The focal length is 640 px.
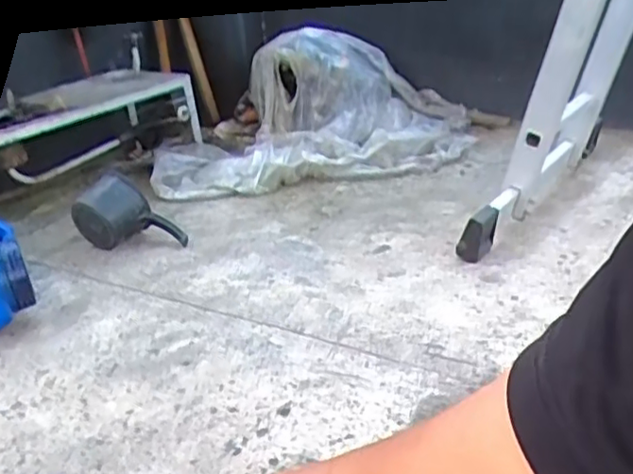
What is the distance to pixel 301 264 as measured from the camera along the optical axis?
3.967 ft

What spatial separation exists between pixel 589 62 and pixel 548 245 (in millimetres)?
381

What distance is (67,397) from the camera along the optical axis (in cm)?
92.9

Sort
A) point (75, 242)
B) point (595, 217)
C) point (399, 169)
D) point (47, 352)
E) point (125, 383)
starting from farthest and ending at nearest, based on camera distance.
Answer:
point (399, 169) → point (75, 242) → point (595, 217) → point (47, 352) → point (125, 383)

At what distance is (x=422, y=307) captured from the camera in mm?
1039

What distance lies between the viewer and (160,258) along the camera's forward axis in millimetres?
1289

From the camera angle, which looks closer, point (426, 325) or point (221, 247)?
point (426, 325)

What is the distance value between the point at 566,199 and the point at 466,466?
4.098 feet

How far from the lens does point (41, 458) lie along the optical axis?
820 millimetres

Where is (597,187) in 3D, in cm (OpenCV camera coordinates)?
(61.8, -10.9, 140.2)

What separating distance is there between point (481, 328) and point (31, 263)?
942 millimetres

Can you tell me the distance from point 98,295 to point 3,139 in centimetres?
46.9

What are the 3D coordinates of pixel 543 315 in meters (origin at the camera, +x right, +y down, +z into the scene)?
(0.342, 0.119, 0.961)

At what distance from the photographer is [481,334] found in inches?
37.70

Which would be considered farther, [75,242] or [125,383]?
[75,242]

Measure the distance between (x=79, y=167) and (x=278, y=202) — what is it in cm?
56.2

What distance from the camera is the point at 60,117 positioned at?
4.760ft

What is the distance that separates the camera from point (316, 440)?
795mm

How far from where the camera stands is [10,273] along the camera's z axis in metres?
1.056

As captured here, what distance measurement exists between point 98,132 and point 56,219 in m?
0.259

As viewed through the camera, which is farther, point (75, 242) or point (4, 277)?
point (75, 242)

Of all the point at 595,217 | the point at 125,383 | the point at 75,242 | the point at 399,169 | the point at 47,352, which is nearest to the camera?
the point at 125,383

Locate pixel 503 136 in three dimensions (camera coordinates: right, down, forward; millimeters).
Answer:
(477, -257, 1630)
